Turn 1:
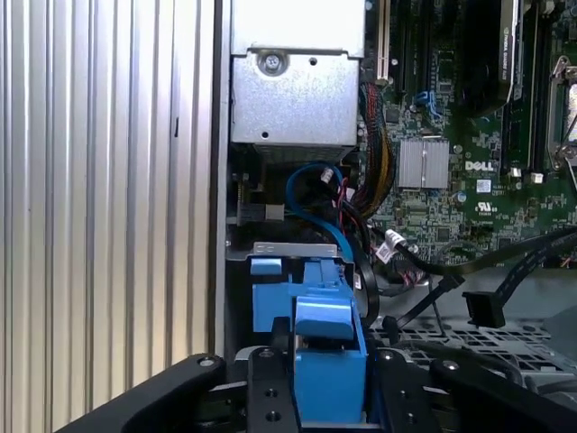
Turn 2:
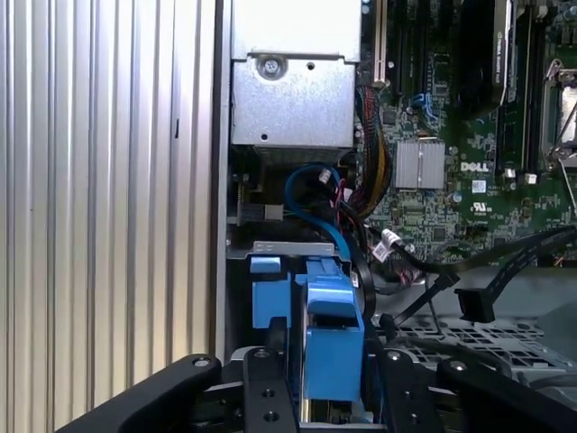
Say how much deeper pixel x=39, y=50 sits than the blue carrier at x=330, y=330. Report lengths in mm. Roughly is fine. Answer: 210 millimetres
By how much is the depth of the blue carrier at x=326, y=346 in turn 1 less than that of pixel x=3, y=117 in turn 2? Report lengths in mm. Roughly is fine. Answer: 221 millimetres
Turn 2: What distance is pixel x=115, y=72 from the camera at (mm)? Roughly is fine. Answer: 340 millimetres
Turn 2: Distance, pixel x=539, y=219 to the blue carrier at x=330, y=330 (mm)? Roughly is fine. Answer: 305 millimetres
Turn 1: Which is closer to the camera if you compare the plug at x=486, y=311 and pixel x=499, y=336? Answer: The plug at x=486, y=311
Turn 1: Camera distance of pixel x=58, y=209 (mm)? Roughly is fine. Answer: 337 millimetres
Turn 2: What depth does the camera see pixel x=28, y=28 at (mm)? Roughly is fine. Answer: 336 millimetres
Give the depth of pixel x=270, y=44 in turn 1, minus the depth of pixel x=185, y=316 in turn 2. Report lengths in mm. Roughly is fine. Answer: -179 millimetres
